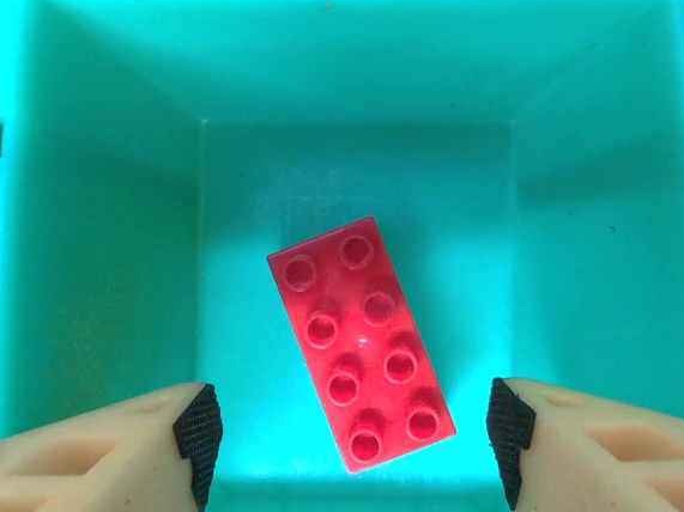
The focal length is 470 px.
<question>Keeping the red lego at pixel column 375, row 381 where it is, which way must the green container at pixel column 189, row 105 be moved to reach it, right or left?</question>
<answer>right</answer>
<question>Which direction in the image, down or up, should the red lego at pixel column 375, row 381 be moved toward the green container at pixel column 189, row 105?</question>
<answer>up</answer>
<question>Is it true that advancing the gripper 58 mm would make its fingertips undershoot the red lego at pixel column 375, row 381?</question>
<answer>No</answer>
